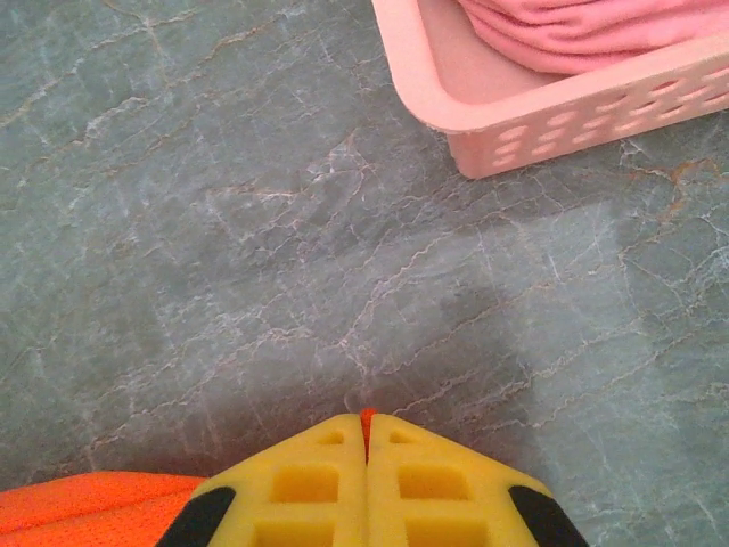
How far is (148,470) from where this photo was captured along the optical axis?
0.703ft

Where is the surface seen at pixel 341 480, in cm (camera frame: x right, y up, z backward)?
(-0.4, -3.3, -7.0)

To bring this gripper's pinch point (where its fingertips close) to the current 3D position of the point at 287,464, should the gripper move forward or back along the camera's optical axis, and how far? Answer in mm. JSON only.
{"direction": "back", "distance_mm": 22}

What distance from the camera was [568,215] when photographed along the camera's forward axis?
0.182m

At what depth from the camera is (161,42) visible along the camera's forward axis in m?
0.233

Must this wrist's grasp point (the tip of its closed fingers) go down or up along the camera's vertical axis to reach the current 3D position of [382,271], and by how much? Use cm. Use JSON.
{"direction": "up", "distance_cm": 3.4}

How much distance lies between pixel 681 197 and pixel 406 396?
0.445ft

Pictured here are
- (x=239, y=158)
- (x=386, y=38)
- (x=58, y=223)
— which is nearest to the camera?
(x=386, y=38)

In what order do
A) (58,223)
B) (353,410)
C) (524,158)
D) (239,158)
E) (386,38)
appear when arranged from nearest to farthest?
1. (386,38)
2. (524,158)
3. (353,410)
4. (239,158)
5. (58,223)

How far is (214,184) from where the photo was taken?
21.9cm

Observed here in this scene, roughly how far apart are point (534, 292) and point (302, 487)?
0.138m

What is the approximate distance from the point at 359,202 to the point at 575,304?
10.1 centimetres

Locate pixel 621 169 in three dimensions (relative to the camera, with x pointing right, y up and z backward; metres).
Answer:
(0.102, 0.041, -0.178)

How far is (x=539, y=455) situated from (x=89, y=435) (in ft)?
0.704

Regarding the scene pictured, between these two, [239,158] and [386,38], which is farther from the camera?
[239,158]

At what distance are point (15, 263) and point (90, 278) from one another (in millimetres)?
51

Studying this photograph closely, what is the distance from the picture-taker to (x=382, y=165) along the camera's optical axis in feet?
0.659

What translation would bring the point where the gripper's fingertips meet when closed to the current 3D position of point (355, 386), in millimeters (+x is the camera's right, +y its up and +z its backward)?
(-6, -16, -102)

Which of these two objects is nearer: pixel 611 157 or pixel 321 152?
pixel 611 157

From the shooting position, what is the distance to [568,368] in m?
0.177

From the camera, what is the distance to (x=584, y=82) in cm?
10.7

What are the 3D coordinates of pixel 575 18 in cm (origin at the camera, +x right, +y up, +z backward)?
(7.3, 8.9, -15.6)

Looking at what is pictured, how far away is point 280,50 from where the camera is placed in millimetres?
217

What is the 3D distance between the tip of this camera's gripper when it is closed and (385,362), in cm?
10.0

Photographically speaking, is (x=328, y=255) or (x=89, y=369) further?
(x=89, y=369)

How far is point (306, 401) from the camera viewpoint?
0.199 meters

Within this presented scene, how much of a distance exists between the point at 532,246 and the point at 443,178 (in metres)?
0.048
